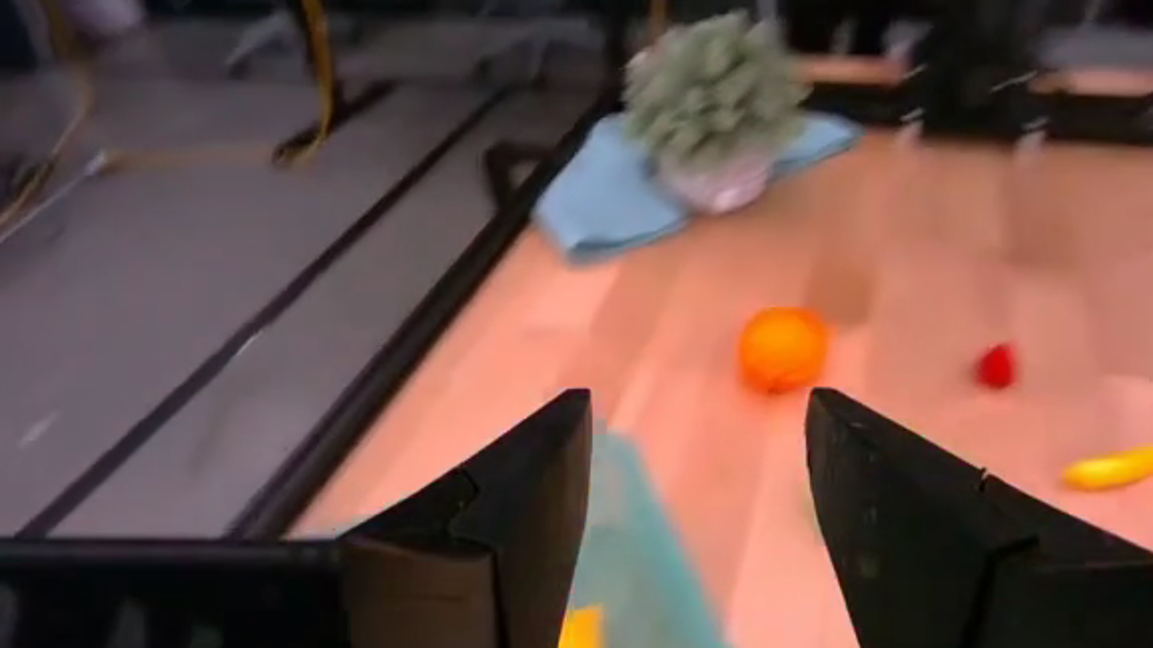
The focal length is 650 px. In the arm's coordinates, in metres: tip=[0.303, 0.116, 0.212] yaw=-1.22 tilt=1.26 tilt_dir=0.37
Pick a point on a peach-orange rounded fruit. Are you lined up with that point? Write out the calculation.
Peach-orange rounded fruit: pixel (782, 349)
Going straight down, the gripper lands: below the image
Offset right in the image: about 0.058 m
Offset up in the image: about 0.212 m
Image right, in the arm's axes = (cos(yaw), sin(yaw)) = (cos(-1.22), sin(-1.22)) = (0.344, -0.939)
Image up, in the arm's axes = (-sin(yaw), cos(yaw)) = (0.939, 0.344)
Move = offset right * image right + offset up * image up = 0.058 * (0.344, -0.939) + 0.212 * (0.939, 0.344) = (0.219, 0.018) m
Target = tip + move = (0.303, 0.116) + (0.219, 0.018) = (0.522, 0.134) m
Distance to move = sqrt(0.219^2 + 0.018^2) = 0.220 m
Lined up (within 0.02 m)? 0.220 >= 0.02, so no
